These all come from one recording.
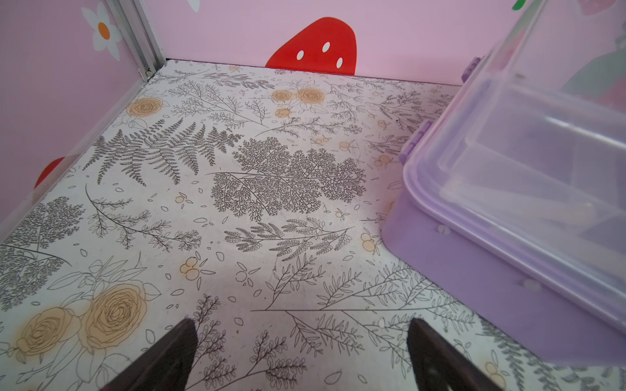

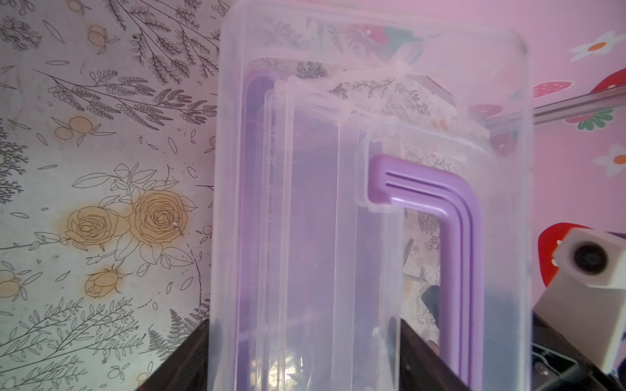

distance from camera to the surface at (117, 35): 166 millimetres
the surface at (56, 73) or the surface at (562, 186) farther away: the surface at (562, 186)
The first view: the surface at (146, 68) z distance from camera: 374 millimetres
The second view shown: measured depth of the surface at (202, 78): 199 millimetres
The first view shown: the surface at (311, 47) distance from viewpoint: 363 millimetres
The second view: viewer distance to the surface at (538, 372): 149 millimetres
